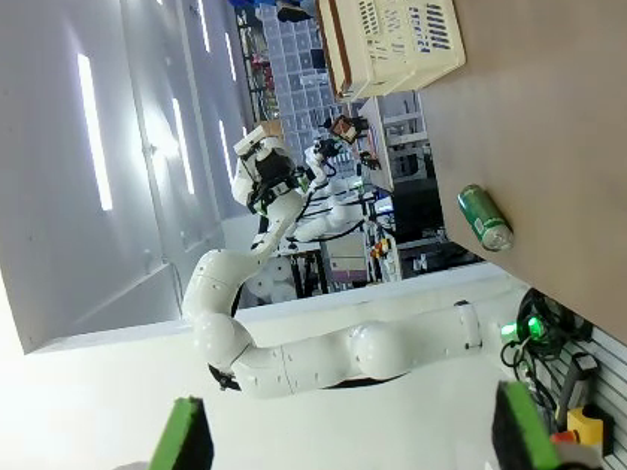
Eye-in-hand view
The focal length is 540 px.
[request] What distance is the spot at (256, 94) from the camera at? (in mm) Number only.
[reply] 6617
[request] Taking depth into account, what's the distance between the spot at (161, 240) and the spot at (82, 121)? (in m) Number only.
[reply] 1.241
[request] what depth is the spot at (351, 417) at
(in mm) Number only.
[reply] 1902
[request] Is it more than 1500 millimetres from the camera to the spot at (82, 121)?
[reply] Yes
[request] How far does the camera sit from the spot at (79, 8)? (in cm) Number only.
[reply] 284.4
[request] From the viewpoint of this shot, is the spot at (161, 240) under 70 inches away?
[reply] No
